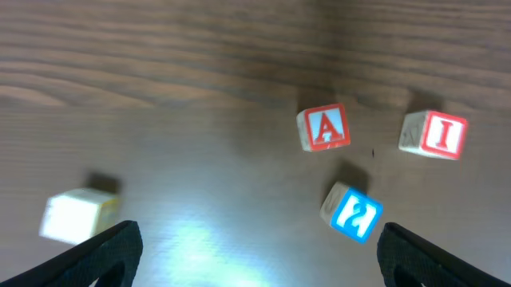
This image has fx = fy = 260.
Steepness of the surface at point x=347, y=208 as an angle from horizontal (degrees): 2 deg
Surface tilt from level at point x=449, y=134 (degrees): 2 deg
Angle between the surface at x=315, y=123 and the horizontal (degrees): 2 deg
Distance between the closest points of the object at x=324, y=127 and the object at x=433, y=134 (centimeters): 4.9 cm
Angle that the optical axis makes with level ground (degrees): 89 deg
